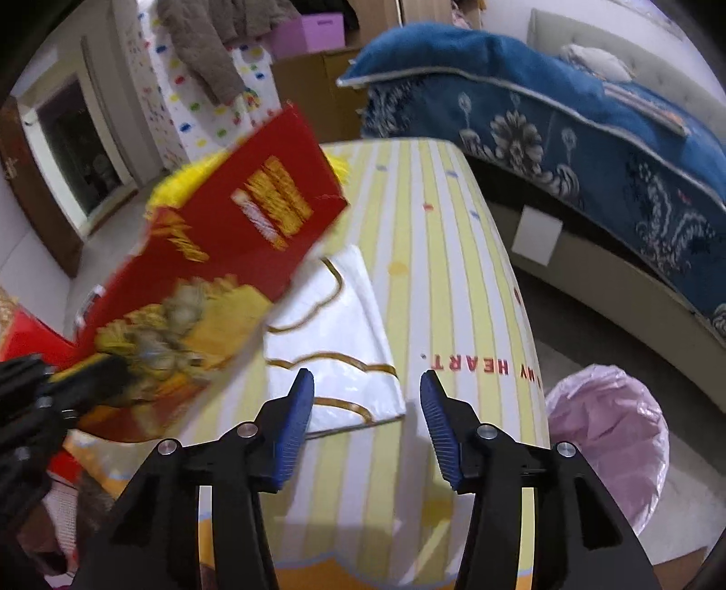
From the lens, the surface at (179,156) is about 1153 millimeters away.
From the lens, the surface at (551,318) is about 607 millimeters away.
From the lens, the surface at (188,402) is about 131 millimeters away.
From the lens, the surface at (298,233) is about 152 millimeters away.
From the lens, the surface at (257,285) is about 144 millimeters away.
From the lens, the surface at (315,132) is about 1285 millimeters away.
